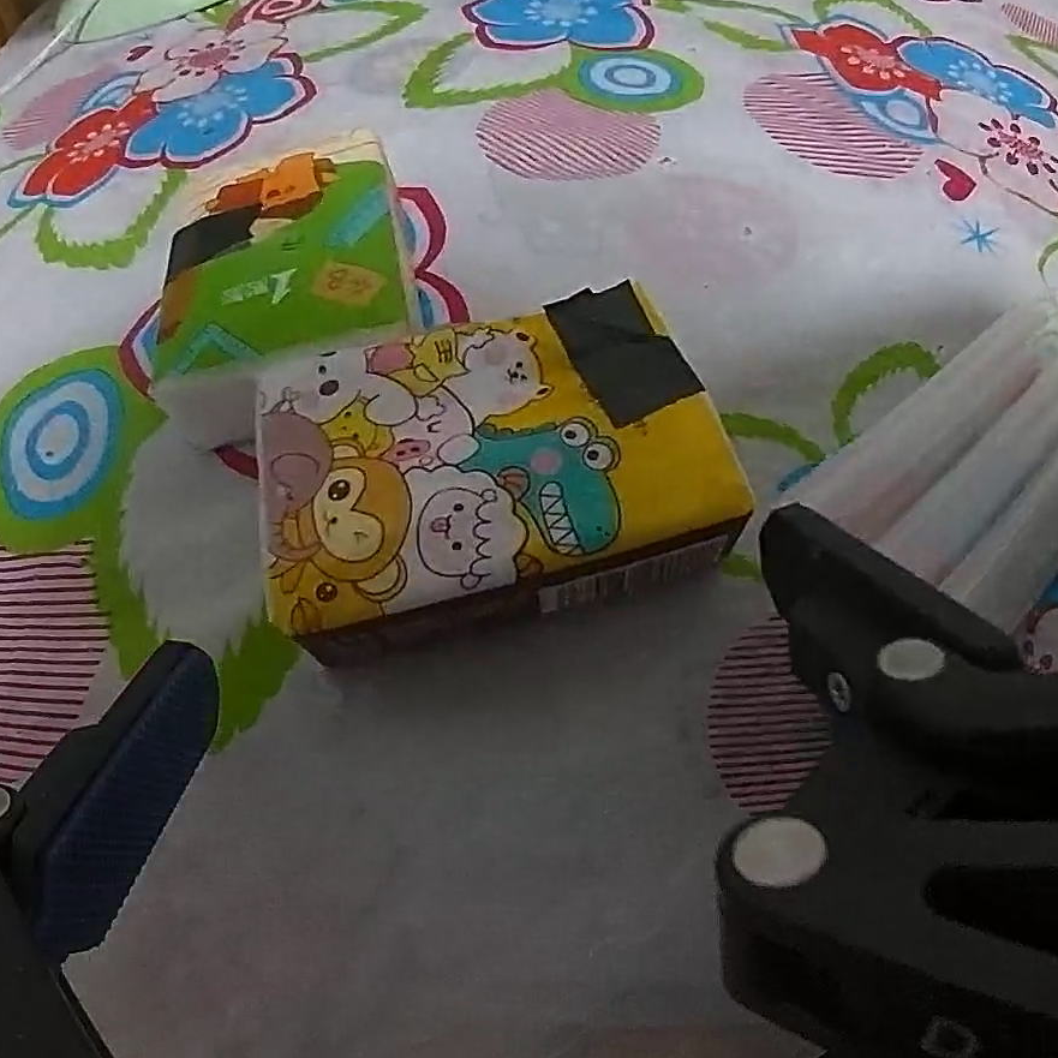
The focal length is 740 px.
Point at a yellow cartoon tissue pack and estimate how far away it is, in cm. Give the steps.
Location: (448, 479)
Edge pixels: (263, 525), (718, 419)
Apparent span = √((718 − 263)² + (525 − 419)²) = 467 px
Physical span ≈ 7.3 cm
Distance = focal length × physical span ÷ apparent span = 740 × 7.3 ÷ 467 = 11.6 cm
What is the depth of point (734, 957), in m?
0.050
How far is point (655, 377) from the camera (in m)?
0.120
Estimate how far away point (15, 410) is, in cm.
15.5
